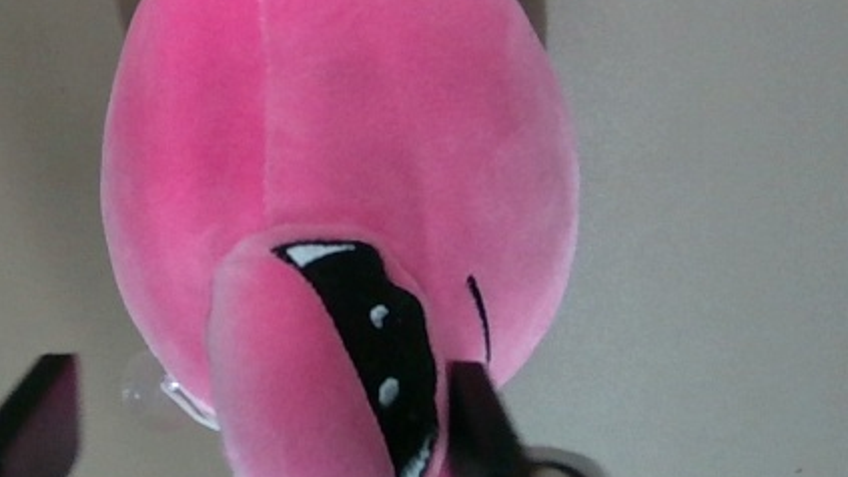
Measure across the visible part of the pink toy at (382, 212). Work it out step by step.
Physical span ≈ 12.7 cm
Edges: (153, 348), (564, 106)
Apparent span = √((564 - 153)² + (348 - 106)²) = 477 px
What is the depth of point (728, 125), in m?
0.269
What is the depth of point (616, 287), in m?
0.314
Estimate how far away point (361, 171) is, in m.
0.166
